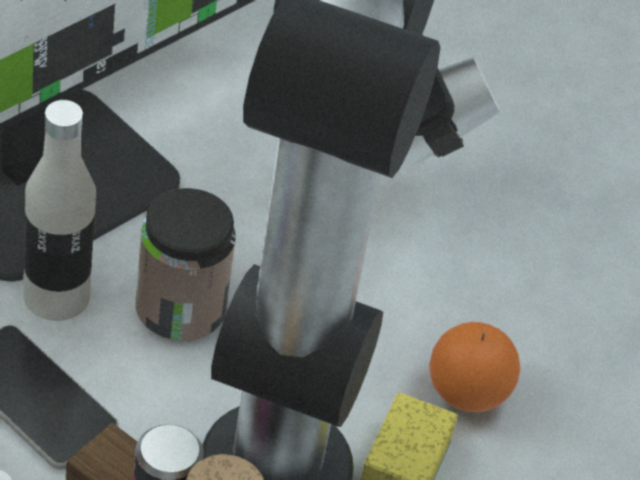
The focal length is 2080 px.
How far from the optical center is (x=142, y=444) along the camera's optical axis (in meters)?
1.62

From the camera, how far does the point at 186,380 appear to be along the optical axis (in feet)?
6.02

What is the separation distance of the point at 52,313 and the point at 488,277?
0.41 m

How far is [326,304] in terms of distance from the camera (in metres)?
1.54

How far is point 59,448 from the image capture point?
176.0cm

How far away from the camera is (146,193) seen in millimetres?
1968

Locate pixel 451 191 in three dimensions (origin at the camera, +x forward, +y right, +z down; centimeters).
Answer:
(203.2, 12.8, -4.7)

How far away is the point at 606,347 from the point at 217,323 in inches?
14.22

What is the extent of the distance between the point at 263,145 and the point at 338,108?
0.67m

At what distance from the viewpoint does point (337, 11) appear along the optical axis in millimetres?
1409

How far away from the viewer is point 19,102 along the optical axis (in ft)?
6.09

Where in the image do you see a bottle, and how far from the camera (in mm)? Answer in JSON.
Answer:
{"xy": [59, 221], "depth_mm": 1767}

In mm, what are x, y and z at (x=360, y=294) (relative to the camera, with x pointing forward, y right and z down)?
(1928, 38, 51)

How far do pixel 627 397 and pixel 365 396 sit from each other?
24.0cm

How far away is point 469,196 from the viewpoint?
203.0cm

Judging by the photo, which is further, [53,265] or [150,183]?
[150,183]

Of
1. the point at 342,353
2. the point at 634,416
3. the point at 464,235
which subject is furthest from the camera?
the point at 464,235

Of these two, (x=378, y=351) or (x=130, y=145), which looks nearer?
(x=378, y=351)
